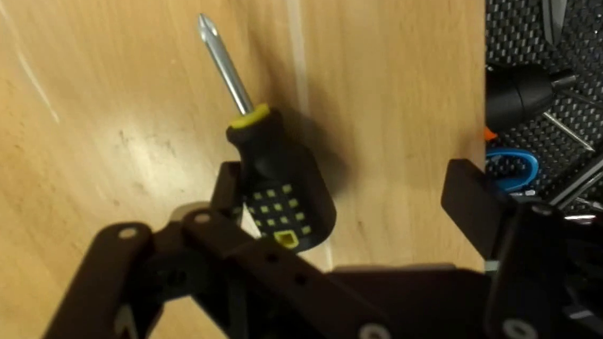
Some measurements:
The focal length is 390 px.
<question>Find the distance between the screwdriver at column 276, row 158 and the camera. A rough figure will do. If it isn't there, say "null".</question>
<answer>About 0.16 meters.</answer>
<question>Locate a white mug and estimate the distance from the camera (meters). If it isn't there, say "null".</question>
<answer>null</answer>
